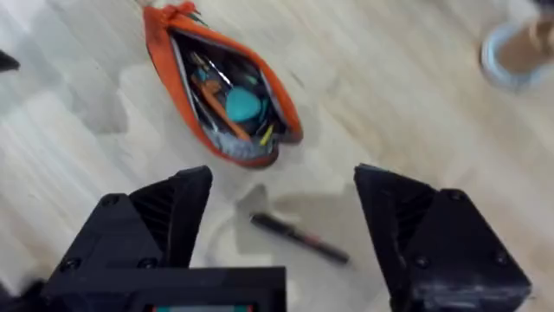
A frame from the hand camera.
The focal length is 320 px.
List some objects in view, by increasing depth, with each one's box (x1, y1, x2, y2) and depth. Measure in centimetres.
1. orange pencil case: [144, 2, 303, 166], 37.3 cm
2. teal plastic object: [225, 87, 262, 122], 37.3 cm
3. orange pencil: [192, 76, 251, 141], 38.2 cm
4. black pen: [250, 212, 350, 264], 39.2 cm

